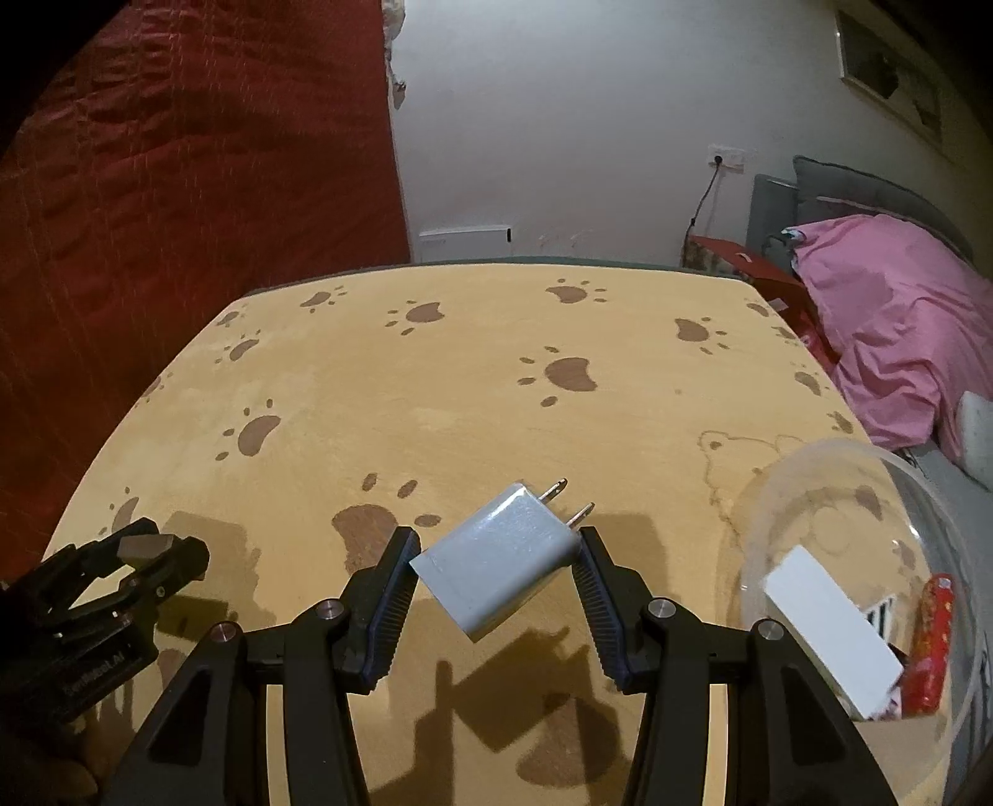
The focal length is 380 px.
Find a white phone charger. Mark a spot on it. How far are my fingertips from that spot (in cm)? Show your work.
Where the fingertips would meet: at (501, 542), depth ≈ 12.9 cm
White phone charger: at (494, 561), depth ≈ 10.2 cm
Forward = object depth - fingertip depth = 10.2 - 12.9 = -2.7 cm
Right of the fingertips ≈ -0.2 cm
Down from the fingertips ≈ -0.2 cm
Straight-line distance = sqrt(forward^2 + right^2 + down^2) = sqrt((-2.7)^2 + (-0.2)^2 + (-0.2)^2) = 2.7 cm
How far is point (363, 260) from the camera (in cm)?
105.7
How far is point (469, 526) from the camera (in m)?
0.109
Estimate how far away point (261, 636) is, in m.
0.066
